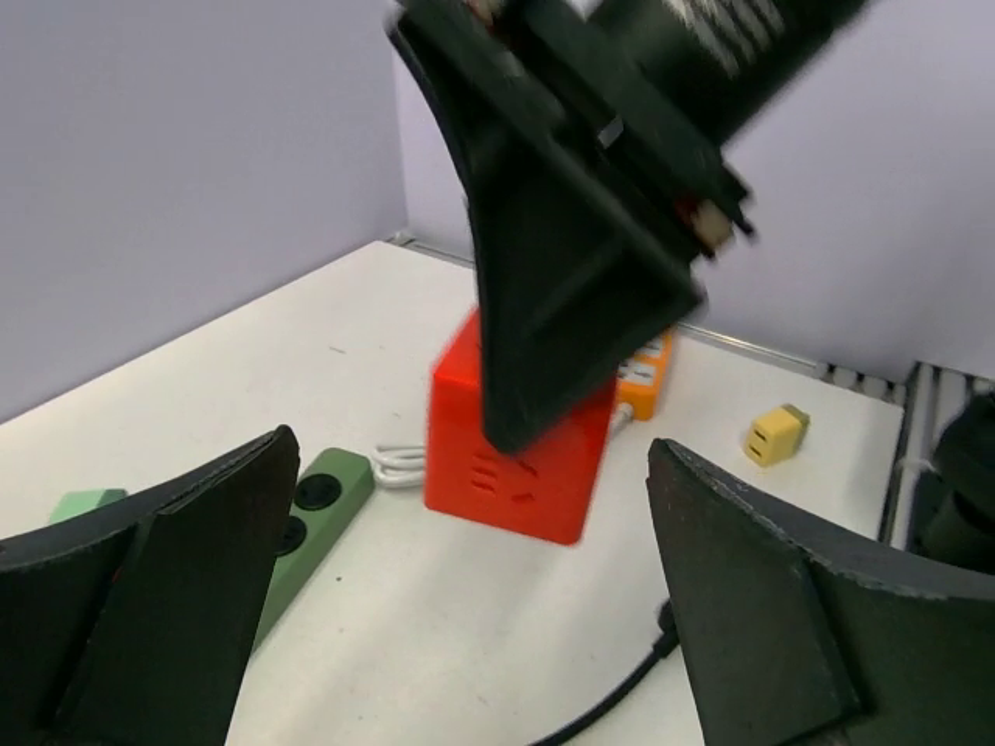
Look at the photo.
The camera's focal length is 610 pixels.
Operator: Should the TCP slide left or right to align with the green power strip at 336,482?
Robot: left
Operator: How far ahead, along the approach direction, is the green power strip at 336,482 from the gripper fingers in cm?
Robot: approximately 15.2 cm
